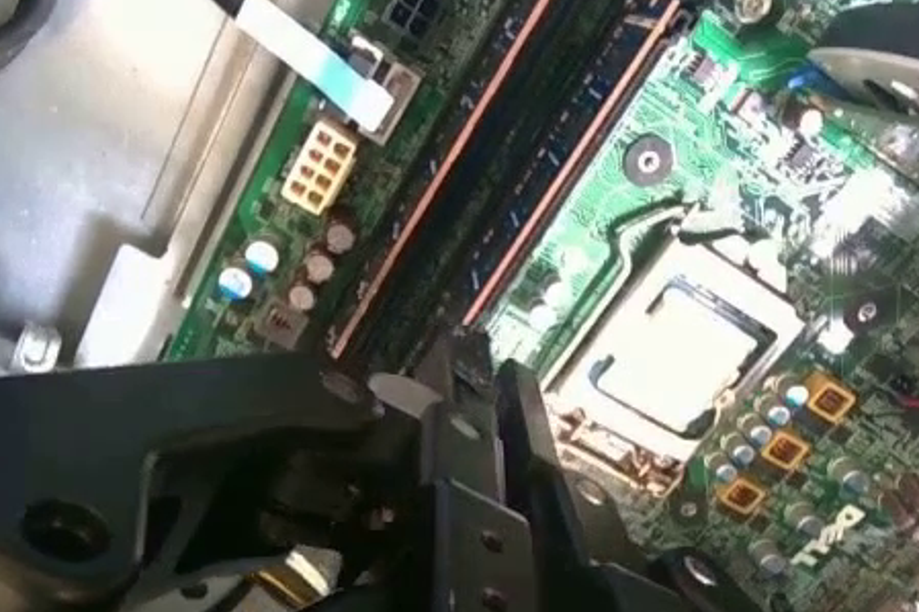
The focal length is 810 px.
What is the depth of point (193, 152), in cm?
20.6
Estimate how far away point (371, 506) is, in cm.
11.1
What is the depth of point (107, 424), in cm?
8.1
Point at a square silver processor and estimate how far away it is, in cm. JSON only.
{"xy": [698, 330], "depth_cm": 21.2}
